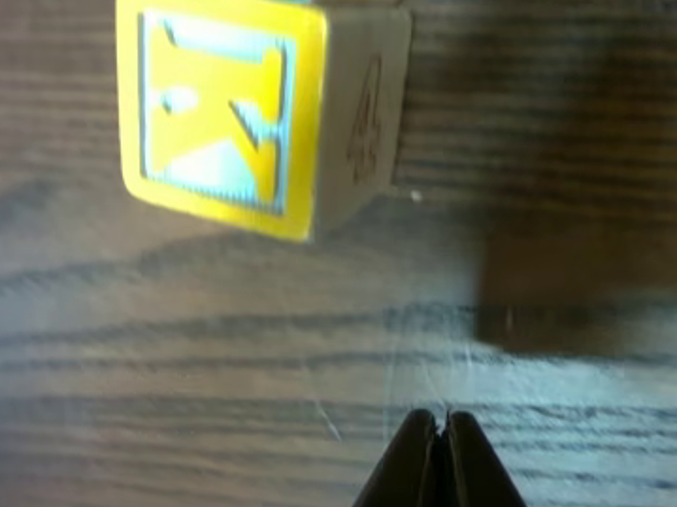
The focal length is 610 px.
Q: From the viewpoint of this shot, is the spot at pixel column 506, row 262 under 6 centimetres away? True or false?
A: false
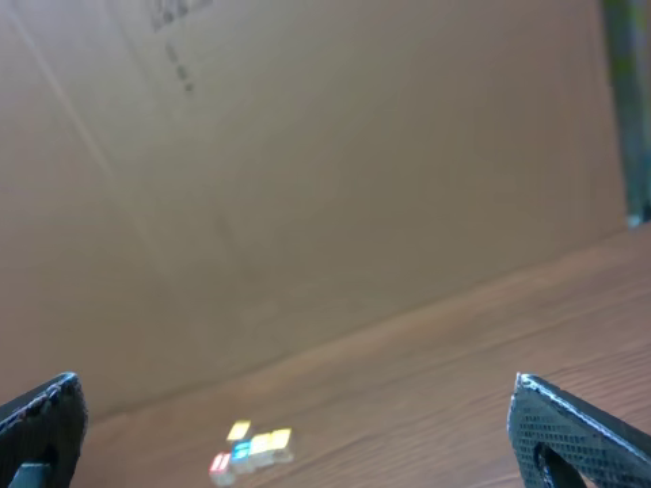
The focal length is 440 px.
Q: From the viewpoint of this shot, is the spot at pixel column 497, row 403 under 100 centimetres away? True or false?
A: true
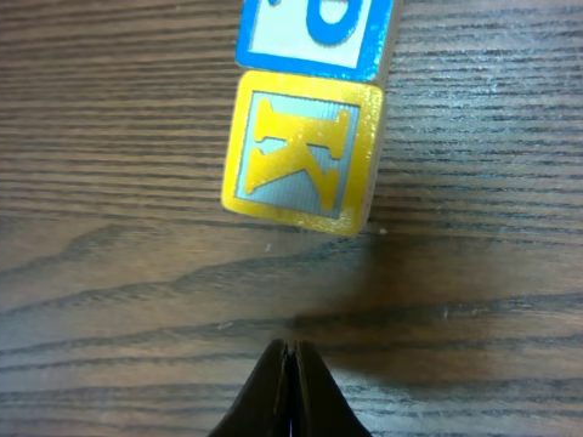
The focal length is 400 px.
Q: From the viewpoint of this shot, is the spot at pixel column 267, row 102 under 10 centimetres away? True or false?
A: true
